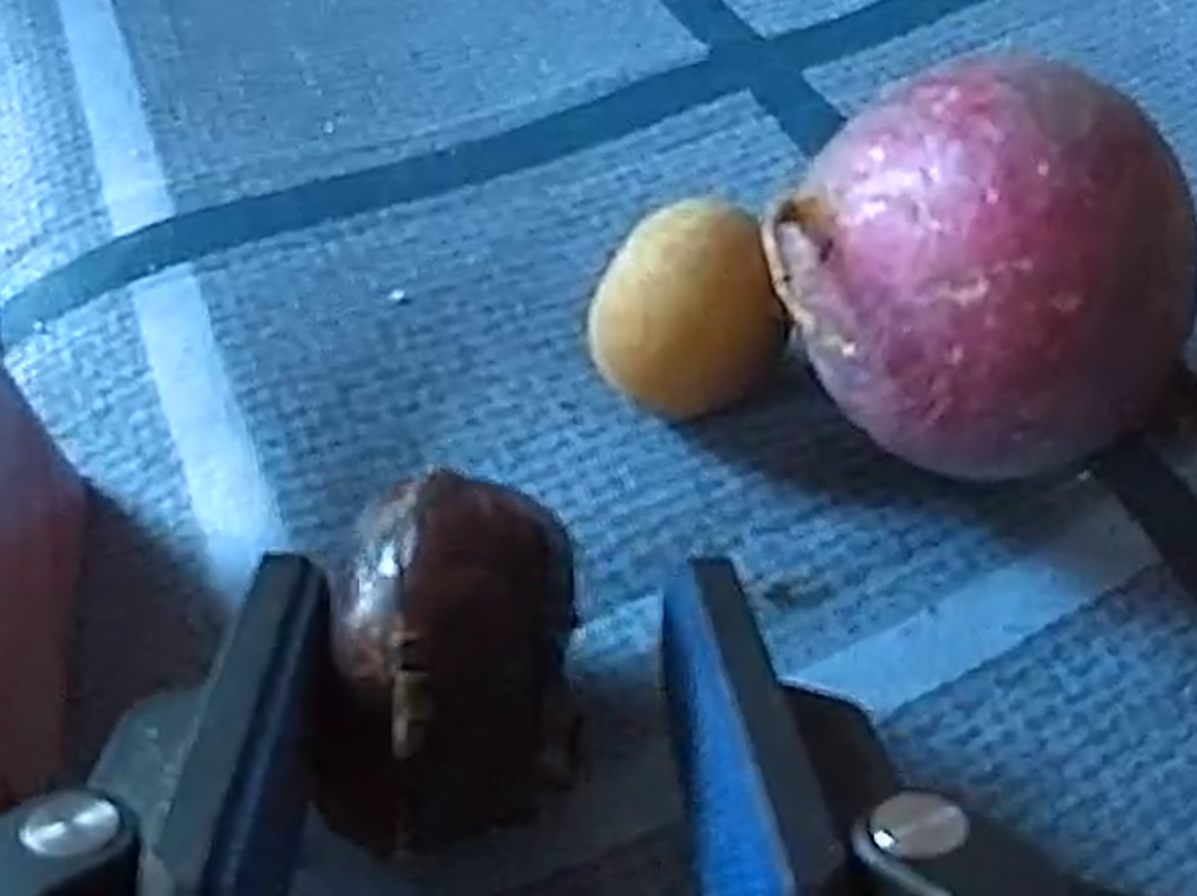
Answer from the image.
Measured in real life, the longer item of the big purple-red fruit located at (998,265) and the dark brown fruit located at (453,658) is the big purple-red fruit.
To reach the dark brown fruit located at (453,658), the tan fruit located at (685,309) would have to move horizontally in the image, toward the left.
Since the big purple-red fruit located at (998,265) won't move, the tan fruit located at (685,309) must go to the right in the image to meet it.
Toward the dark brown fruit located at (453,658), the big purple-red fruit located at (998,265) must move in the image in this vertical direction: down.
Sliding the tan fruit located at (685,309) over to the dark brown fruit located at (453,658) would move it in the image in this vertical direction: down.
